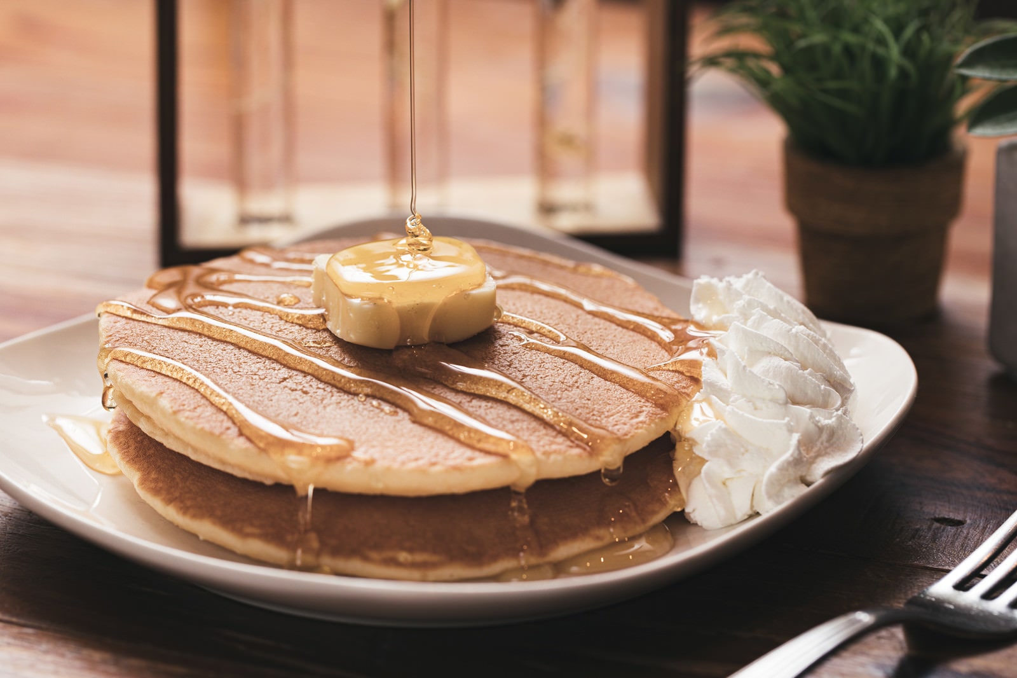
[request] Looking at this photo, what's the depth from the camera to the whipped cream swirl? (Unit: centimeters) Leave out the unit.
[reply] 40.7
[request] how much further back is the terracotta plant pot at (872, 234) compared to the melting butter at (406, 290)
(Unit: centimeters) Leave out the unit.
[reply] 13.6
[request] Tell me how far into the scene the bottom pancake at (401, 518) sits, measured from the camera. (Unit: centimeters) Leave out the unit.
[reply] 37.9
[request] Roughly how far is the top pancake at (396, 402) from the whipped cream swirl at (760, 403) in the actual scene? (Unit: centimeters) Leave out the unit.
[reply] 8.7
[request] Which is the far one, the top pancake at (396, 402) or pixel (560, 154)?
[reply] pixel (560, 154)
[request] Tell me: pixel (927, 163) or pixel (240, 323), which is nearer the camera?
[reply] pixel (240, 323)
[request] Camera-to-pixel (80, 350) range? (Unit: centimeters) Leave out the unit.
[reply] 47.7
